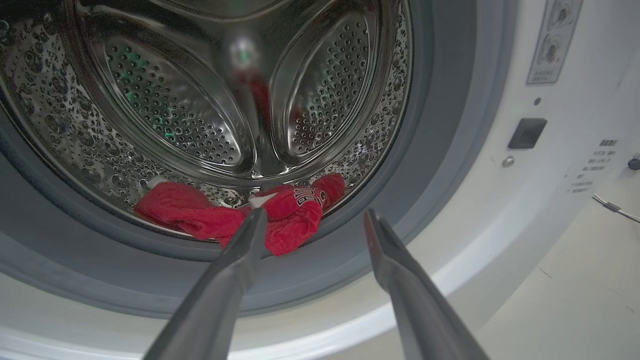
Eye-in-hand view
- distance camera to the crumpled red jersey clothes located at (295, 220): 233 millimeters
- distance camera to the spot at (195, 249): 223 millimeters
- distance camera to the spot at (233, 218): 237 millimeters
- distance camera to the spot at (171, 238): 223 millimeters
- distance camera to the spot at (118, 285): 167 millimeters
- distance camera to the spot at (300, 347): 238 millimeters
